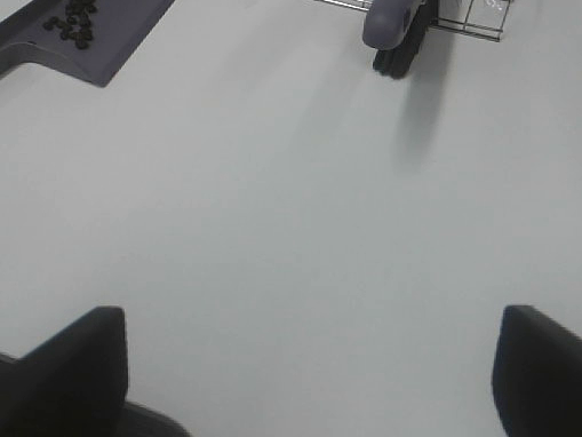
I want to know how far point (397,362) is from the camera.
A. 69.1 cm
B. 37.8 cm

B

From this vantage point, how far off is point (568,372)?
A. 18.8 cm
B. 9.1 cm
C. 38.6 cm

B

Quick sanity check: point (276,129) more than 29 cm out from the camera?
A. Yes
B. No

A

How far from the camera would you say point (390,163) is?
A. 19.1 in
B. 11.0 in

A

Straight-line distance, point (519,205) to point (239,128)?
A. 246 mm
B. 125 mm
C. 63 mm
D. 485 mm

A

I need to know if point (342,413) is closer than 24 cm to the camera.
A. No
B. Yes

A

